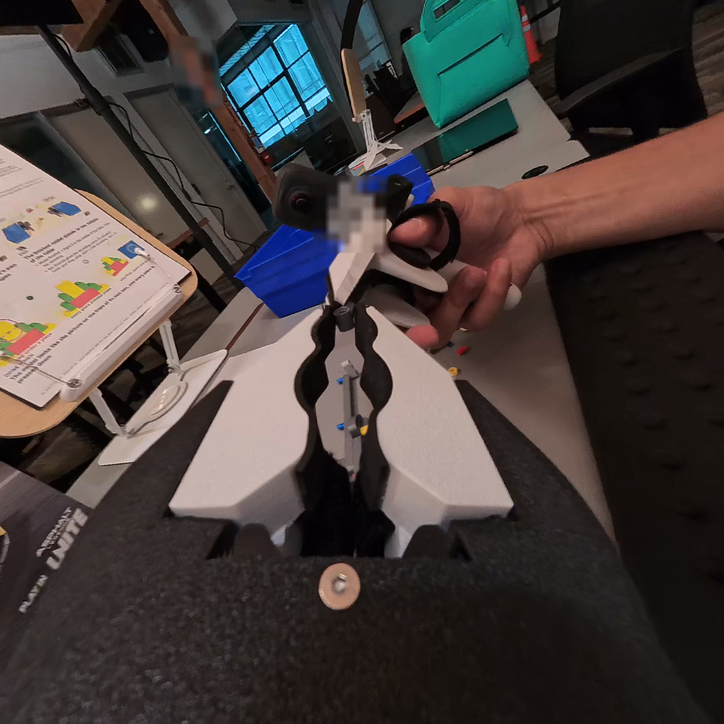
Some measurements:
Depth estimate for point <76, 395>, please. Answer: 37.8 cm
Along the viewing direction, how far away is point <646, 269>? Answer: 24.6 cm
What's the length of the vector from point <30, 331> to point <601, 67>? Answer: 135.6 cm
